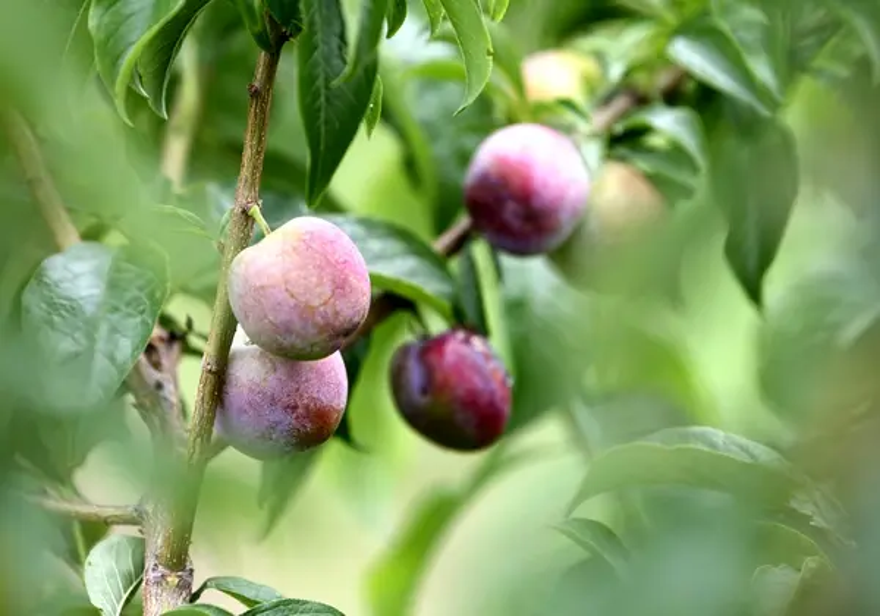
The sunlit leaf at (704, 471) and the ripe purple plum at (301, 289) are 14.6 centimetres apart.
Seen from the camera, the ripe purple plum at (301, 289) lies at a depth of 59.8 centimetres.
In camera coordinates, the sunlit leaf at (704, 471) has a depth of 63.7 centimetres.
